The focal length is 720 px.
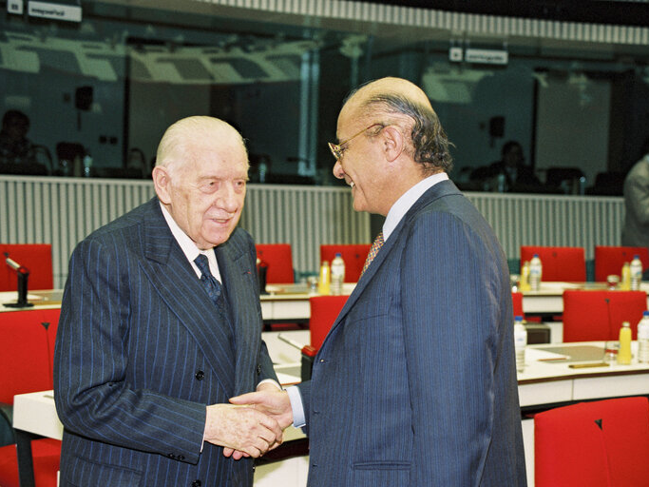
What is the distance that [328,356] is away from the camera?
1610 mm

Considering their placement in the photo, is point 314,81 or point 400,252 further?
point 314,81

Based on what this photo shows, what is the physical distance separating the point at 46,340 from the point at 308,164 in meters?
6.97

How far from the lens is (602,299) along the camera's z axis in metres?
4.59

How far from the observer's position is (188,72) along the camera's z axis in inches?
386

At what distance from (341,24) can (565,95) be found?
11.7 feet

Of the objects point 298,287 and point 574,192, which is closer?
point 298,287

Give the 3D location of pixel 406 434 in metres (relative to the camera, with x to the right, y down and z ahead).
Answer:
(0.17, 0.39, 1.45)

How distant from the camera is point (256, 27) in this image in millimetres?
9729

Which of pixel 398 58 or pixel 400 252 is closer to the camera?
pixel 400 252

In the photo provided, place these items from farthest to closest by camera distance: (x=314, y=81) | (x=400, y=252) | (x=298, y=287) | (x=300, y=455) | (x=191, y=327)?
(x=314, y=81), (x=298, y=287), (x=300, y=455), (x=191, y=327), (x=400, y=252)

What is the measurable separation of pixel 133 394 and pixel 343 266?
3920mm

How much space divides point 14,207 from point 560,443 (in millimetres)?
7536

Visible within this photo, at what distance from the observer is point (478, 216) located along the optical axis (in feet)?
4.92

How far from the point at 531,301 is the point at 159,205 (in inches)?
171

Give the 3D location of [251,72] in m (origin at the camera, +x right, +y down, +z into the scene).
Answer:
(-1.01, -2.35, 9.91)

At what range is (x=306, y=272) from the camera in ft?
31.3

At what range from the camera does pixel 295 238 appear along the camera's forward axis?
9512 mm

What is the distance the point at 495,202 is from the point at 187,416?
8.75 meters

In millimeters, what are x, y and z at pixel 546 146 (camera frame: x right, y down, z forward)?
(3272, -1433, 10552)

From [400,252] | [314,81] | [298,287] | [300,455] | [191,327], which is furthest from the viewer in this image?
[314,81]

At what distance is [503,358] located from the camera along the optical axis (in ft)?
5.02

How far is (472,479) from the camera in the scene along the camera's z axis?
53.6 inches
